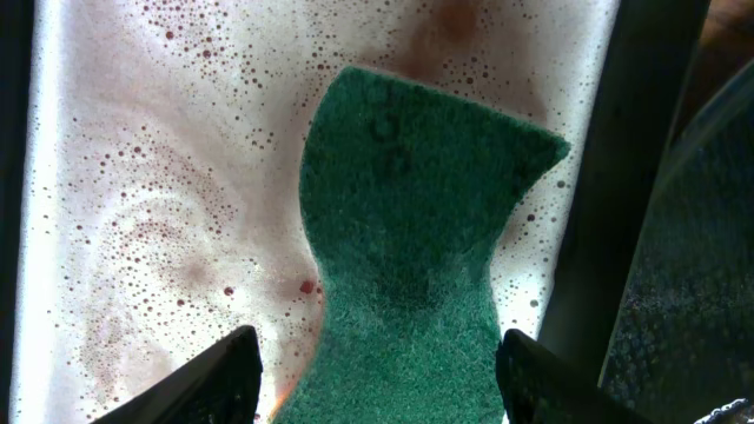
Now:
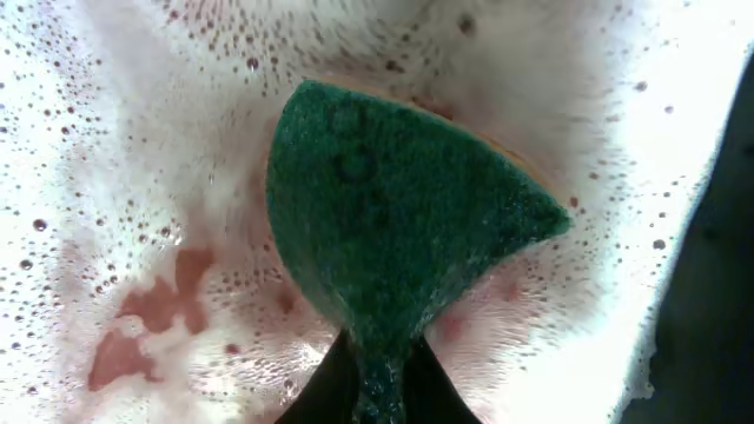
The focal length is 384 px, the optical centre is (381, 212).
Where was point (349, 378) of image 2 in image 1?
on the gripper
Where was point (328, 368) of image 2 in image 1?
on the gripper
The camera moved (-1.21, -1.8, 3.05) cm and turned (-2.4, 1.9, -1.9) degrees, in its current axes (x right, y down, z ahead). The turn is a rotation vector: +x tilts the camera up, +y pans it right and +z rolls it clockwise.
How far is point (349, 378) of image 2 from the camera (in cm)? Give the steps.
Same point in image 1: it moves with the camera, so can't triangulate
Estimated depth ~ 7.0 cm
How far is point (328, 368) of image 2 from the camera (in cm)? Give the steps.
Same point in image 1: it moves with the camera, so can't triangulate
Estimated depth ~ 7.1 cm
